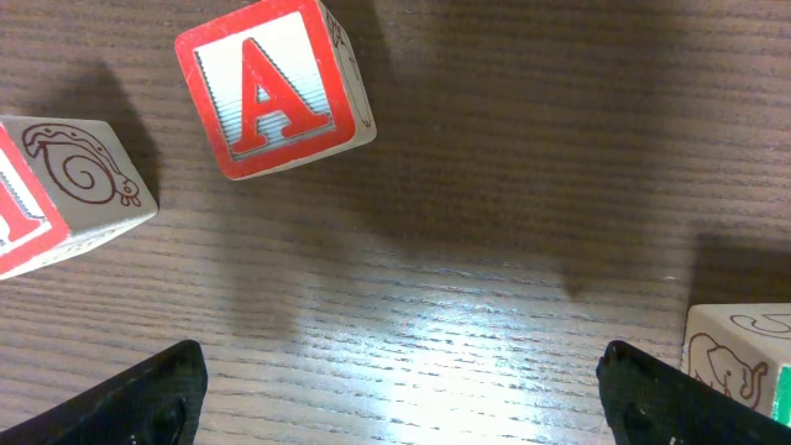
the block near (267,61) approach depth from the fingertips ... 0.012 meters
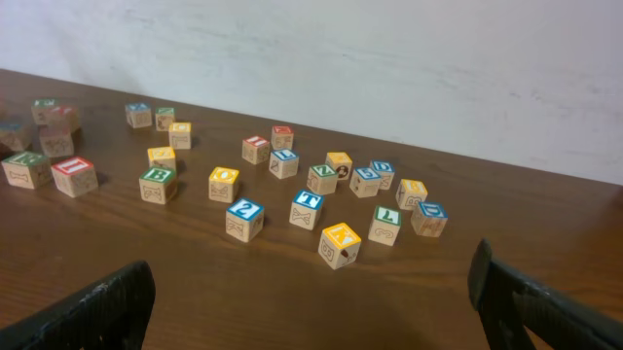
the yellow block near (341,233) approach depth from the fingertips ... 0.190 meters
